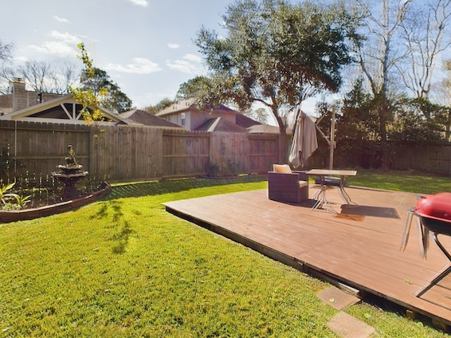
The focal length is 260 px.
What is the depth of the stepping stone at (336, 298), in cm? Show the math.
Opposite edges: (316, 294), (360, 300)
Physical size ≈ 39.6 cm
Size in the image = √((360 - 316)² + (300 - 294)²) = 44 px
Depth = focal length · physical size / size in the image = 260 · 39.6 / 44 = 234.0 cm
